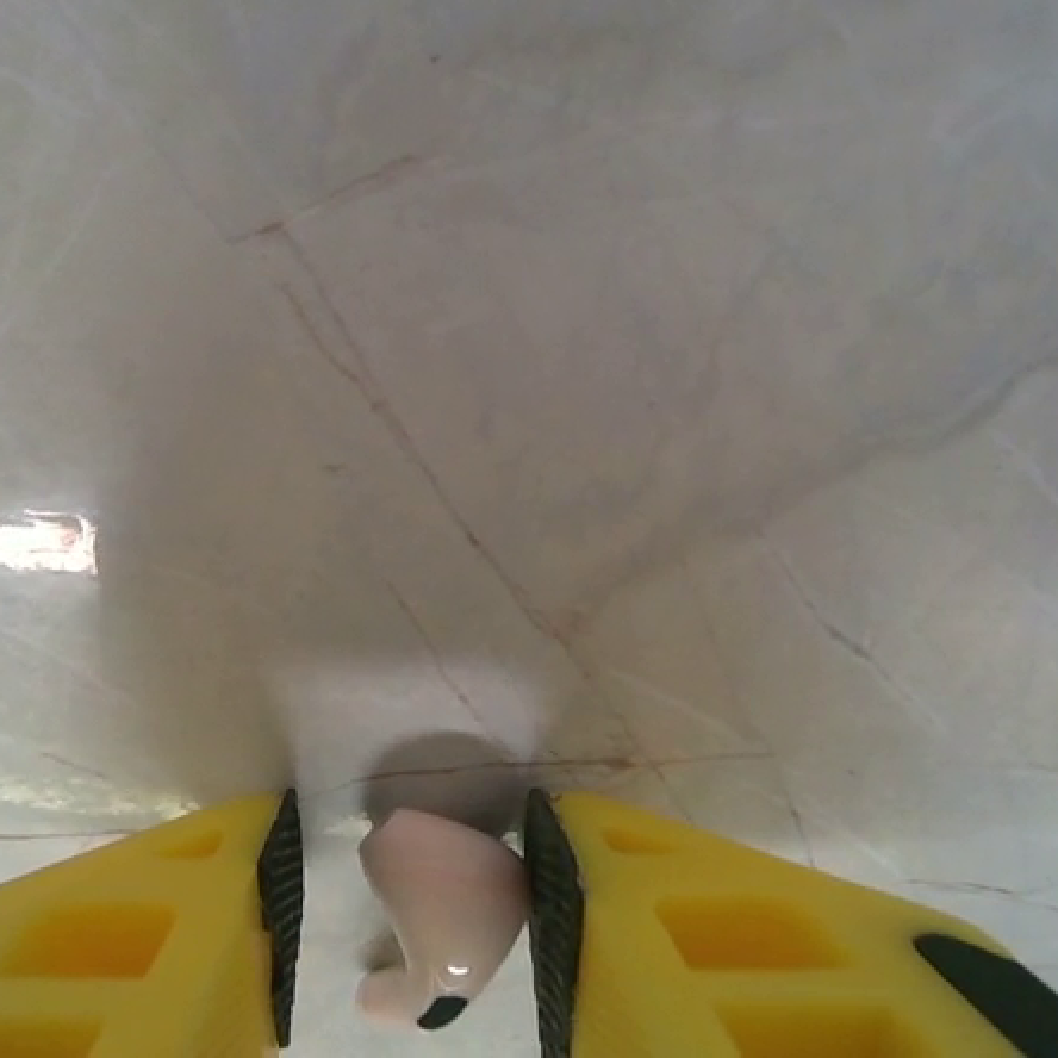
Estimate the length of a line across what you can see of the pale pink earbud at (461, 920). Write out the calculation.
Physical span ~ 1.3 cm
Edges: (390, 919), (526, 921)
Span in pixels = sqrt((526 - 390)**2 + (921 - 919)**2) = 136 px
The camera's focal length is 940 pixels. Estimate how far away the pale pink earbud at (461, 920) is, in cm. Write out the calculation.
Distance from the camera = focal length * physical span / span in pixels = 940 * 1.3 / 136 = 9.0 cm
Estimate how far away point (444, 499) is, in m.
0.076
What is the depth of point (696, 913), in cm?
6.8
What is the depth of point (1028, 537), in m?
0.077
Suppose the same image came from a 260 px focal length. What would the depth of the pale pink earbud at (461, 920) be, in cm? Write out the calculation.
Distance from the camera = focal length * physical span / span in pixels = 260 * 1.3 / 136 = 2.5 cm
